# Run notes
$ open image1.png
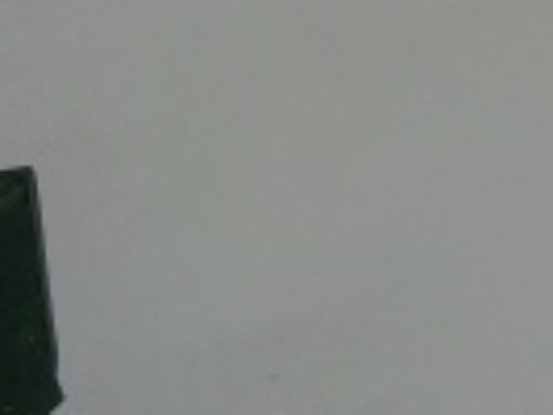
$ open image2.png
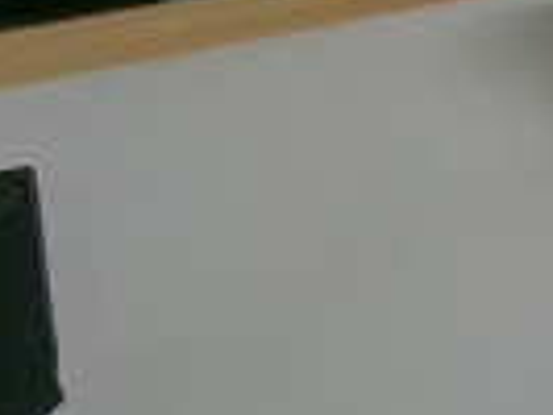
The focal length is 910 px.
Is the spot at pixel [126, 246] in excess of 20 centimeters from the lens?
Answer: yes
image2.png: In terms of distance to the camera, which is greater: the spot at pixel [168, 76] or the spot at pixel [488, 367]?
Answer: the spot at pixel [168, 76]
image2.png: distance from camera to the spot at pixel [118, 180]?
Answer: 36 centimeters
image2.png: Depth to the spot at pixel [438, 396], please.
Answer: 26 centimeters
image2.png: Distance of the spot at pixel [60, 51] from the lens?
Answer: 48 centimeters
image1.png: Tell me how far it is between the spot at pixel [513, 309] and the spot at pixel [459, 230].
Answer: 3 centimeters
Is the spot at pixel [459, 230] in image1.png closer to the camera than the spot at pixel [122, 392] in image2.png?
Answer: yes
